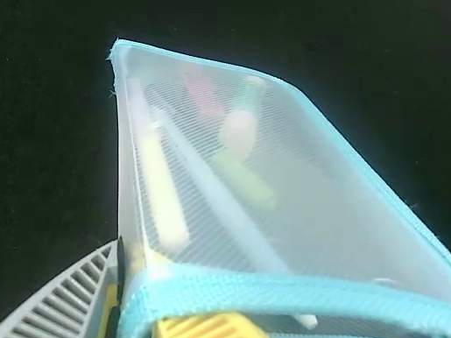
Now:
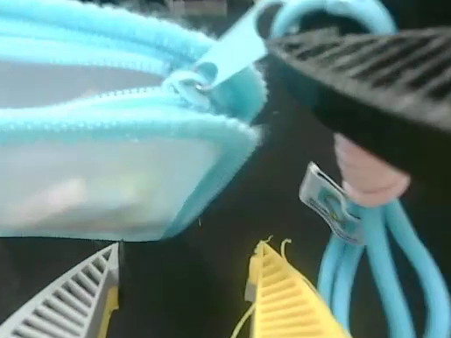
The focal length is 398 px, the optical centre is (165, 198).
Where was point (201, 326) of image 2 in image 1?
hidden
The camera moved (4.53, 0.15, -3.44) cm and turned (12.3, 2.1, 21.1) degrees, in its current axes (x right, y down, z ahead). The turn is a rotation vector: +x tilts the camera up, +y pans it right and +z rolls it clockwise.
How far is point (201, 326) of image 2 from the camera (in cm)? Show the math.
In image 1: hidden, so can't triangulate
Depth ≈ 25.9 cm
